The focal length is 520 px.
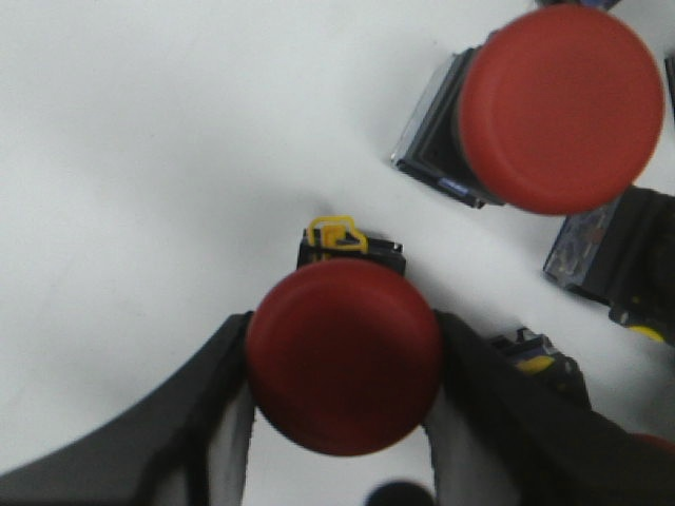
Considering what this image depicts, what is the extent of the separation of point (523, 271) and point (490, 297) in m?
0.014

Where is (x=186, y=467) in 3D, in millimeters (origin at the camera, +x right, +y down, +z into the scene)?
(-20, 32, 70)

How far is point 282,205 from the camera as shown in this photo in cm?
17.0

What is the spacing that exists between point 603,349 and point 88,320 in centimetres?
17.6

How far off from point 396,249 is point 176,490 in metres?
0.116

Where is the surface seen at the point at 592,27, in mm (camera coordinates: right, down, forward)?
(46, -37, 95)

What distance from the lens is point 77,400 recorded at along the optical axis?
0.173 m

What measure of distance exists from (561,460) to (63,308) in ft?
0.516

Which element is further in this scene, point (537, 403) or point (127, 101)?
point (127, 101)

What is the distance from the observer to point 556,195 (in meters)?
0.098

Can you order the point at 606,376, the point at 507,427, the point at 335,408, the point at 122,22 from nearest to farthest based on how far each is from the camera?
the point at 507,427
the point at 335,408
the point at 122,22
the point at 606,376

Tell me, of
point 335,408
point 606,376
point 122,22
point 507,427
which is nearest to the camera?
point 507,427

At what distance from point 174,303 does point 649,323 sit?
141mm

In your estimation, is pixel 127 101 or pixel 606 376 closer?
pixel 127 101

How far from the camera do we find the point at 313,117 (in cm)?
16.8

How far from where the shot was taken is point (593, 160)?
0.098 metres

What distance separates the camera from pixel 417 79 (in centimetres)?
16.9

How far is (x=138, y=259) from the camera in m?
0.169

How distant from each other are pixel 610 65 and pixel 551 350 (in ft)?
0.288

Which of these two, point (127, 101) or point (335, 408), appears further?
point (127, 101)

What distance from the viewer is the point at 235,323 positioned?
11.6 cm

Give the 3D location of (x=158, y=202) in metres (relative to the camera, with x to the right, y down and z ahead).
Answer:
(-0.058, -0.009, 0.168)

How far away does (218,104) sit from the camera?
16.6 centimetres
